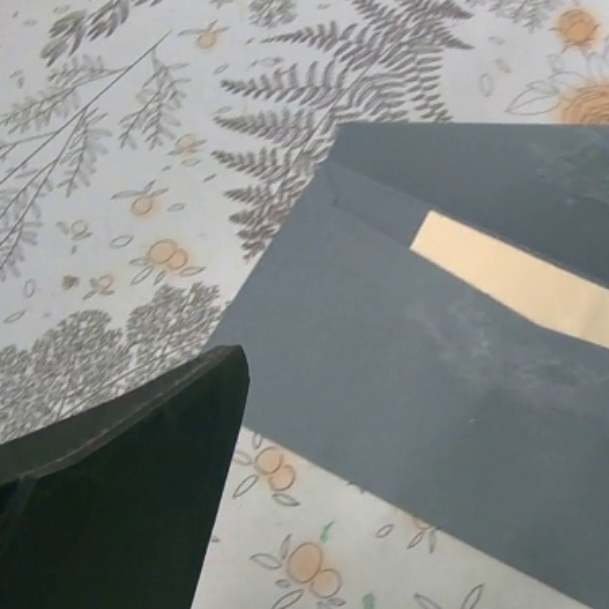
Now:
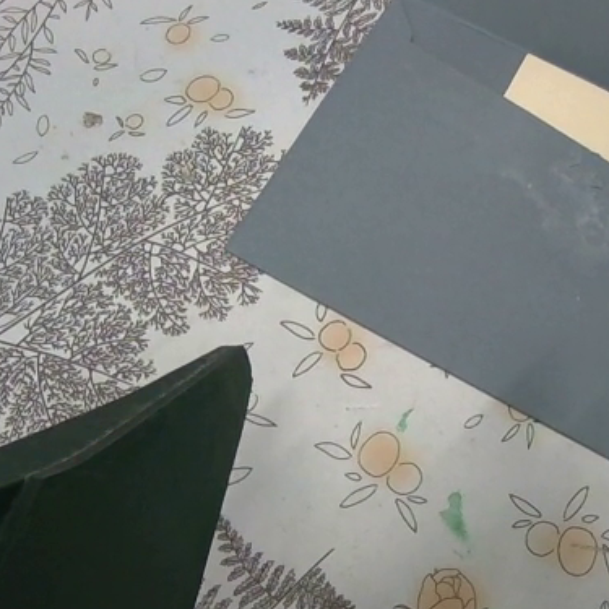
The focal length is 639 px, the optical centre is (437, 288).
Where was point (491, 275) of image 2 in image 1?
[399, 402]
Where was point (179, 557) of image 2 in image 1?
on the gripper
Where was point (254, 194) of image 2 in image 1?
[203, 340]
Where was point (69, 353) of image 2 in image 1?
hidden
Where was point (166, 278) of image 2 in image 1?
hidden
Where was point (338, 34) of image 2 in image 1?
[274, 200]
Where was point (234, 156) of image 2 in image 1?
[187, 308]
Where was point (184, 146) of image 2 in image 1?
[145, 302]
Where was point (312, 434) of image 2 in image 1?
[249, 547]
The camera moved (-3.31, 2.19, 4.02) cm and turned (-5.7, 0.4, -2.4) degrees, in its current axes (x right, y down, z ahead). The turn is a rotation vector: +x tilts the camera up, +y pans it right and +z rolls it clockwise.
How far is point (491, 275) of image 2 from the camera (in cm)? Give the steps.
In image 1: (399, 402)
Lens distortion: small
Without the rotation = (399, 402) rotated by (5.7, -0.4, 2.4) degrees = (392, 336)
Parallax in x = 392 − 491 = -99 px
Pixels from centre = 392 − 437 = -45 px
Depth = (focal length × move right − pixels from centre × move ahead) ÷ parallax = (639 × (-3.31) − (-45) × 4.02) ÷ (-99) = (-2115.09 − (-180.9)) ÷ (-99) = -1934.19 ÷ (-99) = 19.5 cm
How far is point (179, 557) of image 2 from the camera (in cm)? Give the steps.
In image 1: it moves with the camera, so can't triangulate
Depth ≈ 11.0 cm
